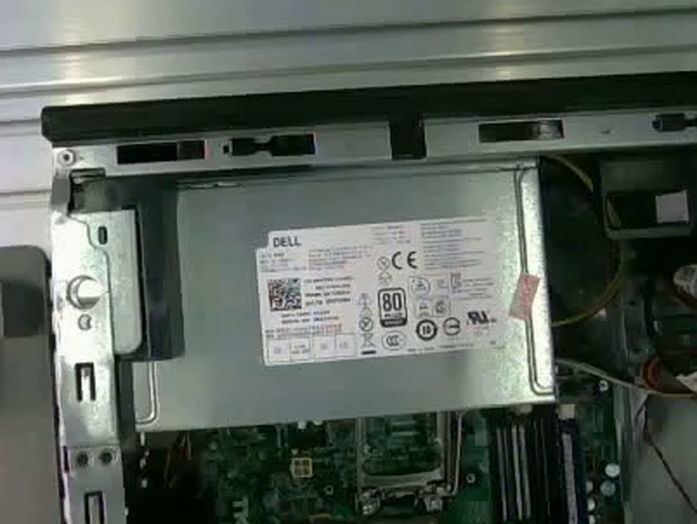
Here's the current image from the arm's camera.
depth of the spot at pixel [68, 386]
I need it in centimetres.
19.5 cm

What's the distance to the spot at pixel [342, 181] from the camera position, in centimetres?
22.3 cm

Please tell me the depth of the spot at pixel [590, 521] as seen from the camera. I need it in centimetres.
36.2 cm

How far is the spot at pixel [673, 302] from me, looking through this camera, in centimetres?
33.9 cm

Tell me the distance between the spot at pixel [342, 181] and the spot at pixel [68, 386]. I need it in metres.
0.106 m

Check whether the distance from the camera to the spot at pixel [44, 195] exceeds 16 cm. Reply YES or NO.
YES

